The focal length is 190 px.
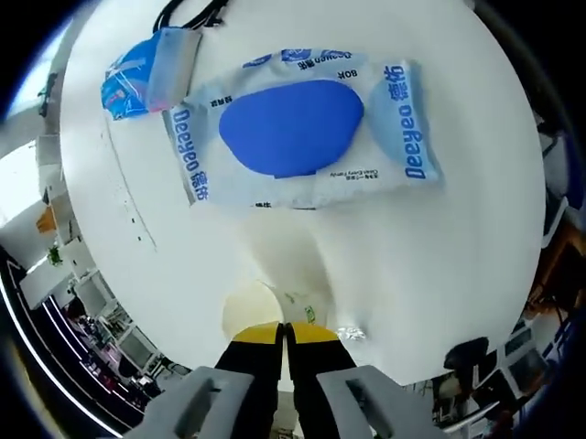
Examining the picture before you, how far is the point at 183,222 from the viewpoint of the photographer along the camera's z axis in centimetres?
21.8

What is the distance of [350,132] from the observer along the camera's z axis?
0.118 metres

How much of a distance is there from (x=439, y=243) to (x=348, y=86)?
0.160 meters

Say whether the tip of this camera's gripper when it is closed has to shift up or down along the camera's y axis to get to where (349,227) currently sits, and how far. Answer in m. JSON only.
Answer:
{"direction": "up", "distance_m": 0.056}

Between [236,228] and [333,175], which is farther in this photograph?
[236,228]

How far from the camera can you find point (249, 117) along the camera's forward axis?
0.419 ft

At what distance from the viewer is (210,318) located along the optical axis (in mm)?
300

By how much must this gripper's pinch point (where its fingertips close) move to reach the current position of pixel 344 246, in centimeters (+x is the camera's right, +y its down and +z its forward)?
(5.3, -3.8, 5.0)

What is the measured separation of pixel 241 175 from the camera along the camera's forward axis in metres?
0.147

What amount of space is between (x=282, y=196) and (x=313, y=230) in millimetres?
49

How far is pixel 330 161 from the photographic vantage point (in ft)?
0.421

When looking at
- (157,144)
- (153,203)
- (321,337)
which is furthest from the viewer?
(153,203)

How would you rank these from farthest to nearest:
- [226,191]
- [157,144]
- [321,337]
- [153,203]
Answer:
[153,203] > [157,144] > [226,191] > [321,337]

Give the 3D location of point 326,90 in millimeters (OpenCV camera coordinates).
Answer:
(27, -103, 111)

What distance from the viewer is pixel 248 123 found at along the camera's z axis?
12.9 centimetres

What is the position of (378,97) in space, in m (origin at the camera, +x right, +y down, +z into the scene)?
(0.065, -0.099, 0.104)

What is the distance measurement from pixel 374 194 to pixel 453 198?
3.16 inches

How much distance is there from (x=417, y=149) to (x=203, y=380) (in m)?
0.173

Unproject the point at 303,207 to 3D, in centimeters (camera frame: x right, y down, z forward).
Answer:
(1.1, -1.9, 14.5)

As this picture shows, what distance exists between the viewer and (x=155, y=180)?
0.204 metres

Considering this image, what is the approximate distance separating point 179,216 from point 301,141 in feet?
0.577

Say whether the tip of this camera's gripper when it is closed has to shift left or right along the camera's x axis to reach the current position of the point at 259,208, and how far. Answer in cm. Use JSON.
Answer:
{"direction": "left", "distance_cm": 2.6}

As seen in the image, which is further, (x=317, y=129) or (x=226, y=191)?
(x=226, y=191)

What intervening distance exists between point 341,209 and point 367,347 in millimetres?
208

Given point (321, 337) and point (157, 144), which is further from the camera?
point (157, 144)

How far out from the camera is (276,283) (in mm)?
217

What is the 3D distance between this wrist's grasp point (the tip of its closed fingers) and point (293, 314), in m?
0.016
